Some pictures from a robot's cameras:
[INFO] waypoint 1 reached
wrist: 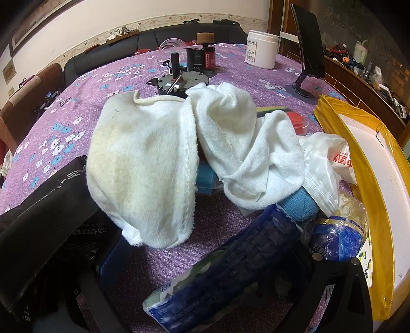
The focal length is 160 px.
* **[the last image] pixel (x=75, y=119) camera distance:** 20.8 cm.
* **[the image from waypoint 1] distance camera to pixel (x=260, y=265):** 6.1 cm.
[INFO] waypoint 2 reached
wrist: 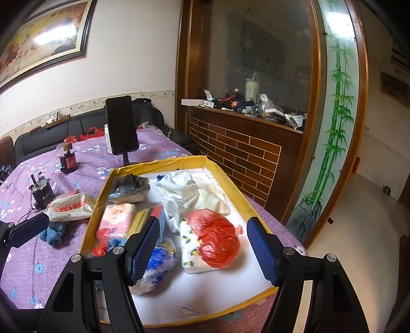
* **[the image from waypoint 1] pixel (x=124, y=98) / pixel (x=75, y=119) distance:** 22.0 cm.
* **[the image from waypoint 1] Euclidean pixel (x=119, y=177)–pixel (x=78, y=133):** 21.9 cm.
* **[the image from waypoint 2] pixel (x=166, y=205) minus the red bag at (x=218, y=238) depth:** 6.4 cm.
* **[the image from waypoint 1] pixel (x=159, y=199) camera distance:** 6.0 cm.
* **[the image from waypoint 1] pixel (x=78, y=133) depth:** 18.7 cm.
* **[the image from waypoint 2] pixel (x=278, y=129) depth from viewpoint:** 73.4 cm.
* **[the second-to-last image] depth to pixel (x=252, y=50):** 29.5 cm.
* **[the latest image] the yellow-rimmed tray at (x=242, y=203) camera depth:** 23.4 cm.
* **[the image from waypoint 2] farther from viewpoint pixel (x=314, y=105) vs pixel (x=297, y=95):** Pixel (x=297, y=95).
